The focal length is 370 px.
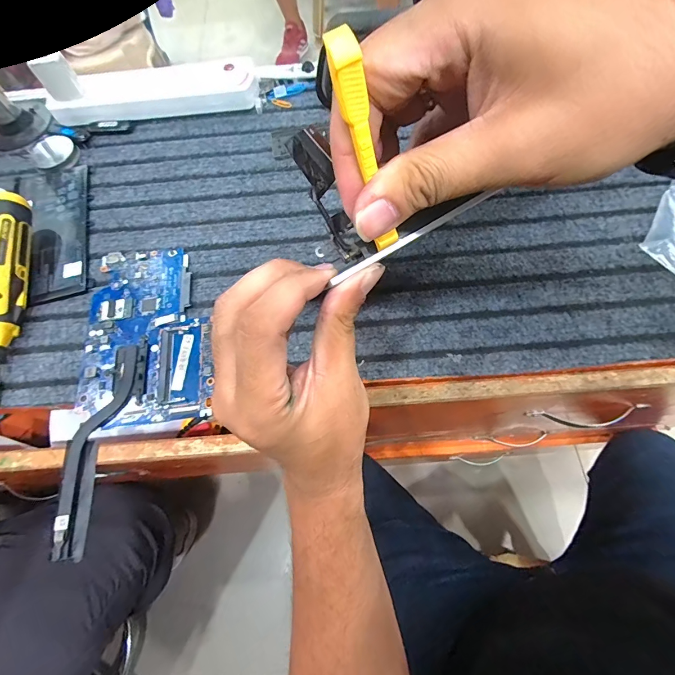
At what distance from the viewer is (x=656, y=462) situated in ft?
1.927

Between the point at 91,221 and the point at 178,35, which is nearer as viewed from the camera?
the point at 91,221

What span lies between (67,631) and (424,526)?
46.0 cm

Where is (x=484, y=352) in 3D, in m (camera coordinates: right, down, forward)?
(0.135, 0.014, 0.335)

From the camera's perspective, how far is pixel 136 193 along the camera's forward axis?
0.435 m

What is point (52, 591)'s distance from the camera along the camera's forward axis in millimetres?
433

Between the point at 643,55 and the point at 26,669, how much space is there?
694mm

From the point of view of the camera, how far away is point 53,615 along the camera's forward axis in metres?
0.427

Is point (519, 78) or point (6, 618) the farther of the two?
point (6, 618)

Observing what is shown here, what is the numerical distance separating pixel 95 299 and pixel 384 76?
37.1cm

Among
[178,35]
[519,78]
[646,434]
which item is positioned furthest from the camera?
[178,35]

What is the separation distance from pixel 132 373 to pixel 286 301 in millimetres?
259

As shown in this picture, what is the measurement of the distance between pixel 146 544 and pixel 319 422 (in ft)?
1.550

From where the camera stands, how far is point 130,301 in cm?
37.0

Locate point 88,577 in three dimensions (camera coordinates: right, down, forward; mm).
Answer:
(-305, 293, 446)

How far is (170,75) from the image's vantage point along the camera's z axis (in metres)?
0.477

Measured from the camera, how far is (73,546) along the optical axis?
0.947ft

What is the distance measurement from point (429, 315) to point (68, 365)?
351 millimetres

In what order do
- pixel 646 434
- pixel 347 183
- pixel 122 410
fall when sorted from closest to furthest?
pixel 347 183
pixel 122 410
pixel 646 434

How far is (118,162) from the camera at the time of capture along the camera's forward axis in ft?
1.501

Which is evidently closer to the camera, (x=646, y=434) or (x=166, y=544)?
(x=166, y=544)

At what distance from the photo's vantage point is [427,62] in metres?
0.115

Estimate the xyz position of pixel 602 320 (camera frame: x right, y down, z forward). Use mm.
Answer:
(247, -16, 341)
